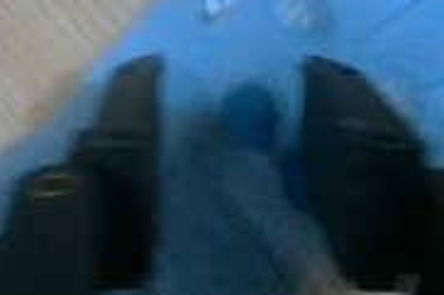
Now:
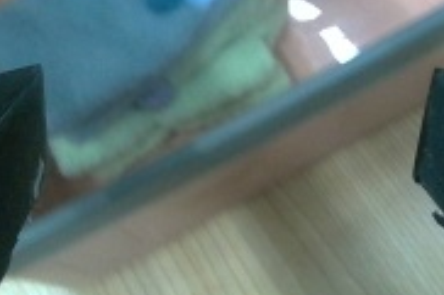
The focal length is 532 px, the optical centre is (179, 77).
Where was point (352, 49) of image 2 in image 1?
out of view
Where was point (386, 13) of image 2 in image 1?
out of view
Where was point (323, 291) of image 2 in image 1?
out of view
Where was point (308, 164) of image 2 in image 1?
out of view
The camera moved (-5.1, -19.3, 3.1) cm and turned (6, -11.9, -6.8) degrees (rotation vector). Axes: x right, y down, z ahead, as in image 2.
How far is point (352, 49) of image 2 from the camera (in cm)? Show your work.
Same point in image 1: out of view, so can't triangulate
Estimated depth ≈ 22.9 cm
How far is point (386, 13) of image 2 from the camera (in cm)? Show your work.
Same point in image 1: out of view, so can't triangulate
Estimated depth ≈ 23.4 cm
